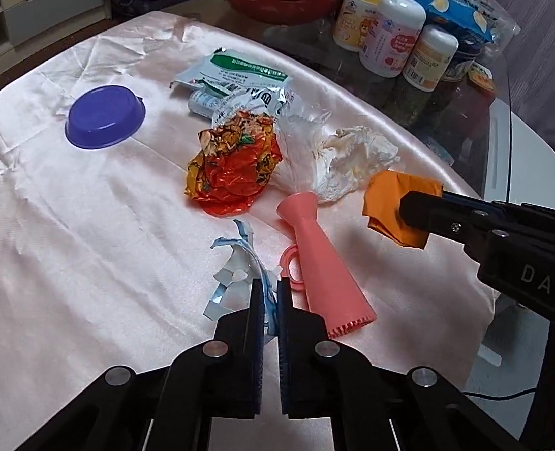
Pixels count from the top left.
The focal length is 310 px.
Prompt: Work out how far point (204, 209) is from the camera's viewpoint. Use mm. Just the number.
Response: 208

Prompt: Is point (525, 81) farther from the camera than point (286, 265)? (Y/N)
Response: Y.

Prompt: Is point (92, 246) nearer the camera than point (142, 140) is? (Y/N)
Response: Y.

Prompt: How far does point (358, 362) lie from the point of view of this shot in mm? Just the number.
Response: 71

